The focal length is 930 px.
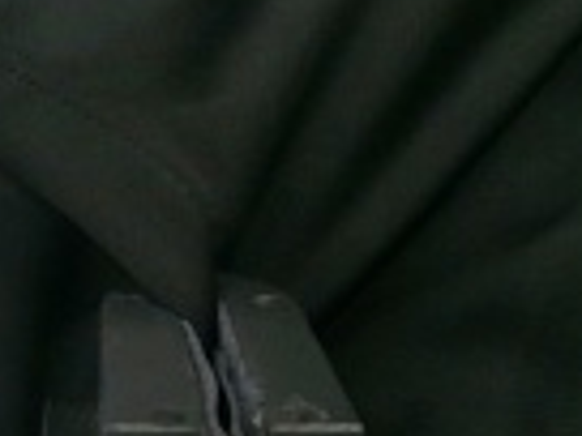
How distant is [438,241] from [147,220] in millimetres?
66

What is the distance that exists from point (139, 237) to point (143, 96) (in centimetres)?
3.5

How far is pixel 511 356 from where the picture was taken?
17.1 centimetres

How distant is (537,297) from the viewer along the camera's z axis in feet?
0.577

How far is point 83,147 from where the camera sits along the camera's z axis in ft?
0.458

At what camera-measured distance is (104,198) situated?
0.437 feet

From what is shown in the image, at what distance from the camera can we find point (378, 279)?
0.571 feet

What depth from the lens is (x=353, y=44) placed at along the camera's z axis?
17.9 centimetres

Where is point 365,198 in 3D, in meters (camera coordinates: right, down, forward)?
(0.013, -0.003, 0.173)

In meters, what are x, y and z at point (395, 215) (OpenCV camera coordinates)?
(0.018, 0.000, 0.173)

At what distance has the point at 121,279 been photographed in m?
0.152

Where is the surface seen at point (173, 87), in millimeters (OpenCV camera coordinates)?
(-21, -22, 161)

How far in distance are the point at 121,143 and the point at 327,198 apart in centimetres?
4.2

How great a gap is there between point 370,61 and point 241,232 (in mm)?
43

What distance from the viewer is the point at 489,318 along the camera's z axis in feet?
0.569

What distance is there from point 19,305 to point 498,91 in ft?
0.328

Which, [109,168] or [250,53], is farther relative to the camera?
[250,53]

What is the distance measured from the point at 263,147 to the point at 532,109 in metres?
0.061

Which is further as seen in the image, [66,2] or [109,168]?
[66,2]

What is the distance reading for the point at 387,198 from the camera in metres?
0.174
